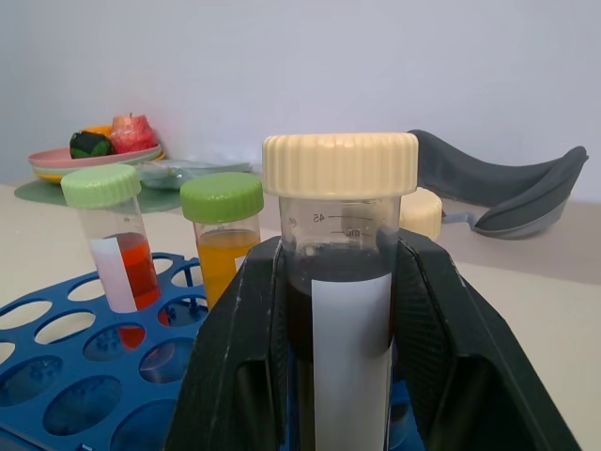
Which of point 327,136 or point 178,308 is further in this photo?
point 178,308

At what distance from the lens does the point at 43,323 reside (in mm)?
189

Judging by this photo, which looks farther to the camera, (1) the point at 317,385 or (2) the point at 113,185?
(2) the point at 113,185

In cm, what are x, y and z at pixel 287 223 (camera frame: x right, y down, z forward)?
(-0.2, 0.0, 7.8)

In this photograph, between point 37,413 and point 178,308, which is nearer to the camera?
point 37,413

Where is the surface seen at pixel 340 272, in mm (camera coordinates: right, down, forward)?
(9, 10, 74)

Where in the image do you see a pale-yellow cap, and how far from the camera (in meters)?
(340, 167), 0.067 meters

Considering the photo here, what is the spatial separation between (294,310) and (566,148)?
46.0cm

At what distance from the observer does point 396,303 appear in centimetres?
8.3

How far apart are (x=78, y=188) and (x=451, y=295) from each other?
166 mm

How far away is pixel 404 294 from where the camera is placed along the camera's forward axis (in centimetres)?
7.8

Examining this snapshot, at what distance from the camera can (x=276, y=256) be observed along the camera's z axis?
8.0cm

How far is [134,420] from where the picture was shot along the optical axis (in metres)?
0.13

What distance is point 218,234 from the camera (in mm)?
151

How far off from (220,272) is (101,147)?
0.54 metres

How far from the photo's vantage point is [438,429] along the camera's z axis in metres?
0.06

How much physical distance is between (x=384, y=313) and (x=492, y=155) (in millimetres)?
440

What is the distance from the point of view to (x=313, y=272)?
76mm
